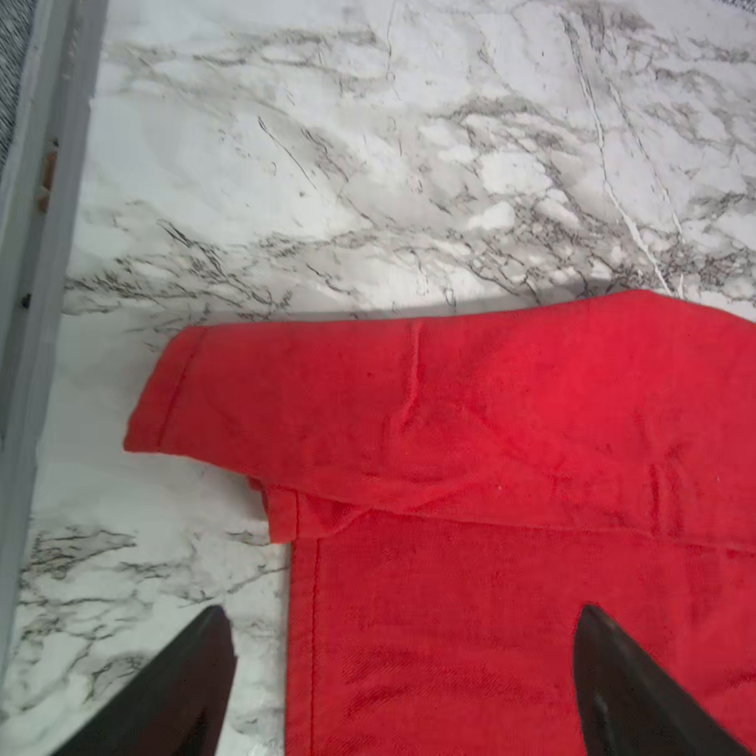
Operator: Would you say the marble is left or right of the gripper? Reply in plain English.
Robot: My answer: left.
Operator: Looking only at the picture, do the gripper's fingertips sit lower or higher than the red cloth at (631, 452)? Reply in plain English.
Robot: The gripper's fingertips are lower in the picture.
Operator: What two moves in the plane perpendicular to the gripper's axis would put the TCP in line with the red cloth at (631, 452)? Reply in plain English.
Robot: The gripper should go 14.8 centimetres right and 6.7 centimetres down.
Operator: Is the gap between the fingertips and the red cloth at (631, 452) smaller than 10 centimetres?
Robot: No
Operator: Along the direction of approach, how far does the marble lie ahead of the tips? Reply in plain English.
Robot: Estimated 24.0 centimetres.
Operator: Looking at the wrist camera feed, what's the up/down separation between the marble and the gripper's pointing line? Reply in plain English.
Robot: 8.7 centimetres up in the tool frame.
